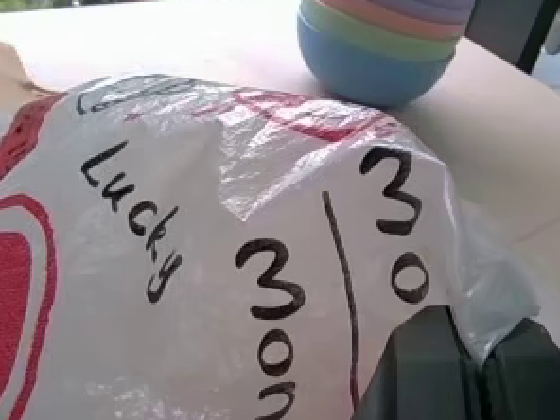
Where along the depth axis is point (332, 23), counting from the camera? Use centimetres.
~52.8 centimetres
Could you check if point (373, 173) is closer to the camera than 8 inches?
Yes
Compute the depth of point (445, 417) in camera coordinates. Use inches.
~2.7 inches
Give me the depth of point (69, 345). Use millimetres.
~134 millimetres
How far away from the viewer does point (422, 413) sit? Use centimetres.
~6.9 centimetres
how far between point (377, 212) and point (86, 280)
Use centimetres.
~5.8 centimetres
